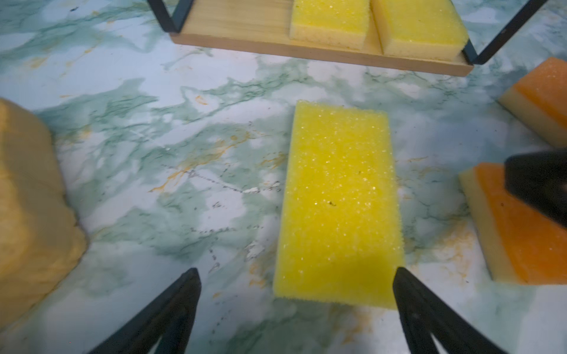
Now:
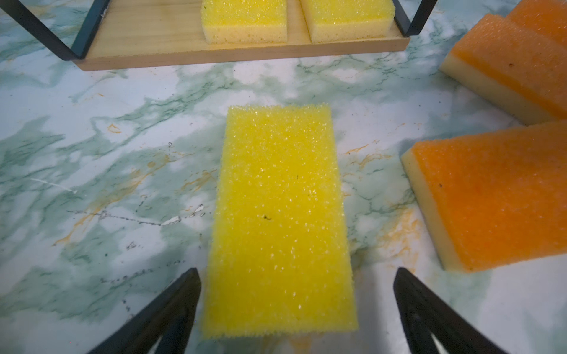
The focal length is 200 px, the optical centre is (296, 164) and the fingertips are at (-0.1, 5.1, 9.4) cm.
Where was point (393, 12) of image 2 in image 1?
[466, 40]
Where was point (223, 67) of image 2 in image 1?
[298, 62]
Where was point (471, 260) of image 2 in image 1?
[527, 274]
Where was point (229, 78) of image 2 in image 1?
[303, 73]
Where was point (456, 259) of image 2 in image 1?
[511, 271]
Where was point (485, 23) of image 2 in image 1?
[548, 65]
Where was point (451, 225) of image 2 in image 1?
[508, 241]
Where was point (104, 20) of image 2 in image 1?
[198, 1]
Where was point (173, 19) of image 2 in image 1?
[261, 11]
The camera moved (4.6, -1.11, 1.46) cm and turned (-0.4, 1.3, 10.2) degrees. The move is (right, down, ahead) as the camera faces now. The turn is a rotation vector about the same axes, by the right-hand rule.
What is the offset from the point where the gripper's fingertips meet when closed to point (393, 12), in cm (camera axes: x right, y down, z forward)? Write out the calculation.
Match in image 1: (466, 40)
Lens distortion: small
Without the rotation = (466, 40) rotated by (0.4, -1.3, -10.2) degrees = (435, 13)
Disparity in x = 435 - 393 = 42 px
Pixels from centre = 435 - 296 = 139 px
Depth = (focal length · move right - pixels from centre · move ahead) / disparity = (200 · 4.6 - 139 · 1.46) / 42 = (920 - 202.94) / 42 = 717.06 / 42 = 17.1 cm
Right of the camera ≈ 8.3 cm
Down from the camera ≈ -12.2 cm
Offset = (right, down, depth) - fingertips = (8.3, -12.2, 17.1) - (-0.1, 5.1, 9.4) = (8.4, -17.3, 7.7) cm
Between the fingers? no
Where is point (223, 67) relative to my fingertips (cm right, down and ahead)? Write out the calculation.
Match in image 1: (298, 62)
Lens distortion: small
Without the rotation = (298, 62) rotated by (0.4, -1.3, -10.2) degrees = (275, 62)
Disparity in x = 275 - 223 = 52 px
Pixels from centre = 275 - 296 = -21 px
Depth = (focal length · move right - pixels from centre · move ahead) / disparity = (200 · 4.6 - (-21) · 1.46) / 52 = (920 - (-30.66)) / 52 = 950.66 / 52 = 18.3 cm
Right of the camera ≈ -6.7 cm
Down from the camera ≈ -8.4 cm
Offset = (right, down, depth) - fingertips = (-6.7, -8.4, 18.3) - (-0.1, 5.1, 9.4) = (-6.6, -13.5, 8.9) cm
Between the fingers? no
